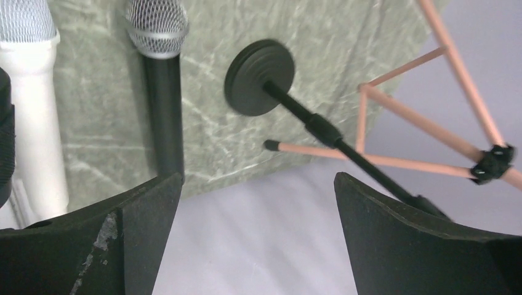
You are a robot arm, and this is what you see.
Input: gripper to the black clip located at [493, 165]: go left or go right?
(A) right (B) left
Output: A
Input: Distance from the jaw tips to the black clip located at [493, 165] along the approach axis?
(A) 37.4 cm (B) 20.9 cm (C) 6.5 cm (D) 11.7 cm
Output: D
